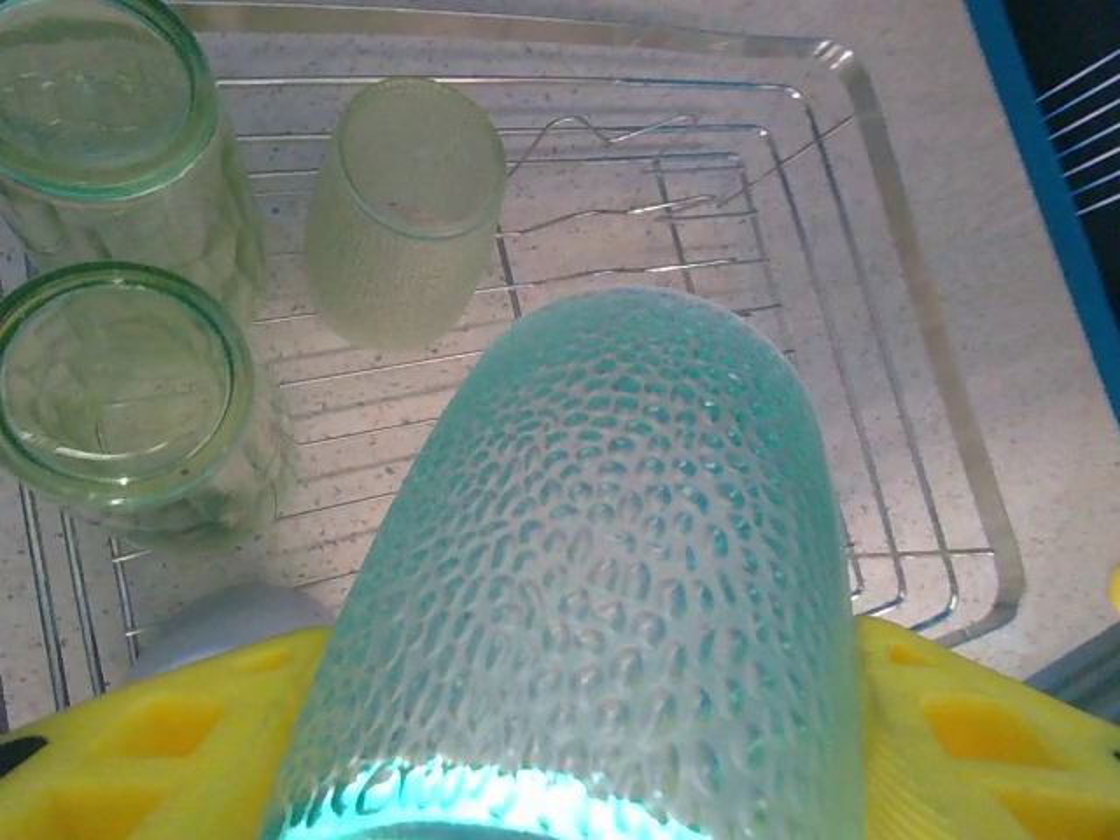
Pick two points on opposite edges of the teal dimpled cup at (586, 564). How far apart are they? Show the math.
Real size ~ 5.4 cm
Edge pixels: (364, 564), (844, 564)
Size in the image = 844 - 364 = 480 px
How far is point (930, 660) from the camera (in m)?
0.076
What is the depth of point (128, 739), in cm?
6.6
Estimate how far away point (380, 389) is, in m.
0.345
